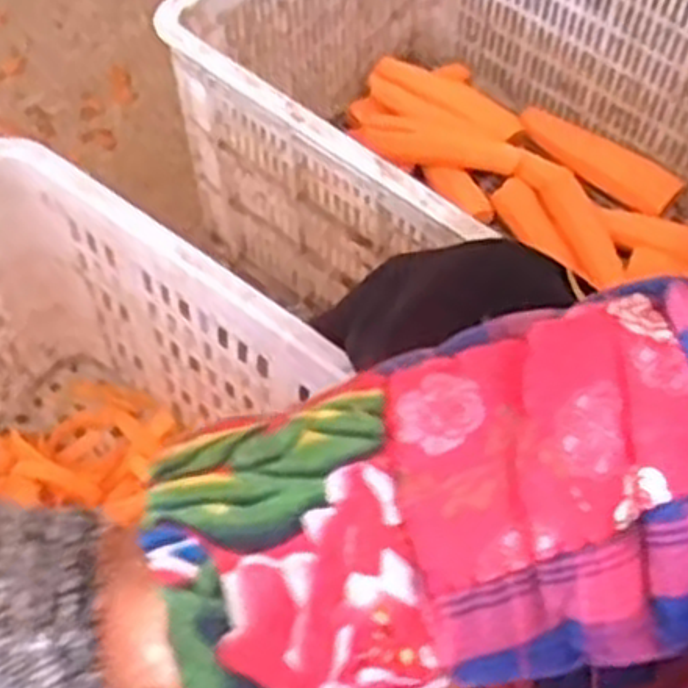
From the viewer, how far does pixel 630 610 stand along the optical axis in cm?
27.3

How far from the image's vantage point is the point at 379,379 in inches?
11.35

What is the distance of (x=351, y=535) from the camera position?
262 mm

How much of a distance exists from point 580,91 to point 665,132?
97 millimetres

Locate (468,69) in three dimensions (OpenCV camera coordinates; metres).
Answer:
(0.130, -0.286, 1.116)

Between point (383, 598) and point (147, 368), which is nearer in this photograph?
point (383, 598)

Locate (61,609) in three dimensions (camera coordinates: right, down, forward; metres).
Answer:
(-0.064, 0.061, 0.255)

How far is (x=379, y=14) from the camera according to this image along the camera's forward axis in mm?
1053

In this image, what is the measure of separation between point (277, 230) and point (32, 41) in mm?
417

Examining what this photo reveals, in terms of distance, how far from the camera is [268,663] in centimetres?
26.3

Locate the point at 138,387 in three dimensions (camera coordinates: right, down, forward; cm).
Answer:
(-17.3, 3.6, 93.3)

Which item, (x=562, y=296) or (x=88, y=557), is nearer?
(x=88, y=557)

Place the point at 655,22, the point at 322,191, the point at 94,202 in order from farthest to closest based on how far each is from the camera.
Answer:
1. the point at 655,22
2. the point at 322,191
3. the point at 94,202

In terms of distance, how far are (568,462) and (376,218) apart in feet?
1.829

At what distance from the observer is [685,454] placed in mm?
265

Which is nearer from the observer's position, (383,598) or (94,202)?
(383,598)

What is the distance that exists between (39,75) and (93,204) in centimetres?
46.9

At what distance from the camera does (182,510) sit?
0.265m

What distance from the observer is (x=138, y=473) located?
35.29 inches

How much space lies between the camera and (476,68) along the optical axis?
111.1 cm

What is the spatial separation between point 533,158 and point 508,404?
786 millimetres

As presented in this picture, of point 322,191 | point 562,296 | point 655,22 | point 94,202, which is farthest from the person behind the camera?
point 655,22

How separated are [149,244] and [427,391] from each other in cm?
46.9
